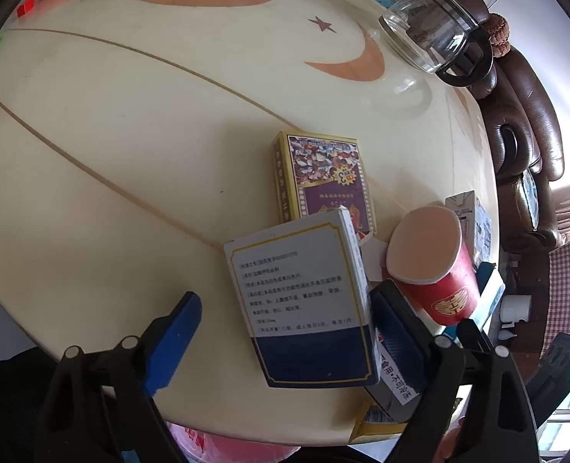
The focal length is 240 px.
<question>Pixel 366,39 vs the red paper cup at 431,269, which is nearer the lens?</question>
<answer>The red paper cup at 431,269.</answer>
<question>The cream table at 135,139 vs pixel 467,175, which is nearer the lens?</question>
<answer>The cream table at 135,139.</answer>
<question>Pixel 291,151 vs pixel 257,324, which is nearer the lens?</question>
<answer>Pixel 257,324.</answer>
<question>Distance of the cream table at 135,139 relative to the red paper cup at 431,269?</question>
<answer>20.1 centimetres.</answer>
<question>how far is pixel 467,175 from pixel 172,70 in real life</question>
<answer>39.4 centimetres.</answer>
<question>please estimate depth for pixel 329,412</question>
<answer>13.6 centimetres.</answer>
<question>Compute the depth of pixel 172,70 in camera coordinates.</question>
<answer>13.0 centimetres.</answer>
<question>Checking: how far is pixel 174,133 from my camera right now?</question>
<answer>12.7 centimetres.</answer>
